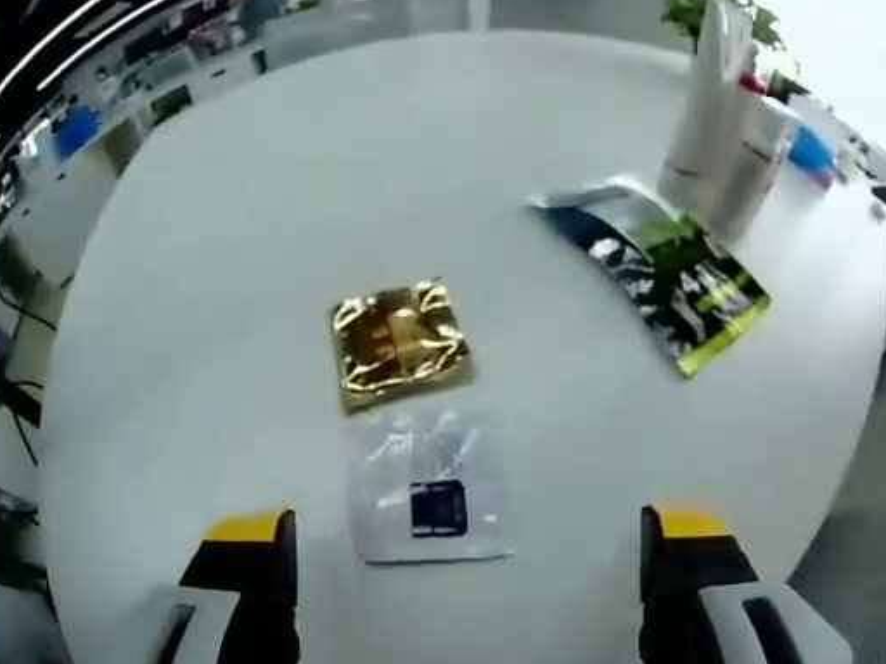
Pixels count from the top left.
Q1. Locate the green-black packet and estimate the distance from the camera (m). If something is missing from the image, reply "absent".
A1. (658,270), 0.196 m

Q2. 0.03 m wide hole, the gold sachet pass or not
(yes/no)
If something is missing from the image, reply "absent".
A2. No

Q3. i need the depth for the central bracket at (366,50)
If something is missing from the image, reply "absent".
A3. absent

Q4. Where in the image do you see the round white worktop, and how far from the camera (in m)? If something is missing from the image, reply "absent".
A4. (300,208), 0.244 m

